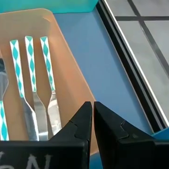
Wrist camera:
Input: From the viewpoint of this shot, is the orange bin at pixel (67, 80) under 0.4 meters away?
(a) No
(b) Yes
Output: b
Input: Give me the range from the camera to the spot at (88, 62).
(a) 0.62 meters
(b) 0.33 meters
(c) 1.16 meters
(d) 2.19 meters
Output: b
Input: So how far away from us is the spot at (99, 108) in this picture?
(a) 0.17 meters
(b) 0.09 meters
(c) 0.05 meters
Output: b
Input: i need the depth for the spot at (154, 112)
(a) 1.28 meters
(b) 0.61 meters
(c) 0.29 meters
(d) 0.14 meters
Output: c
Input: What distance is the spot at (142, 25) from the camera at?
(a) 0.40 meters
(b) 0.65 meters
(c) 1.05 meters
(d) 1.72 meters
Output: d
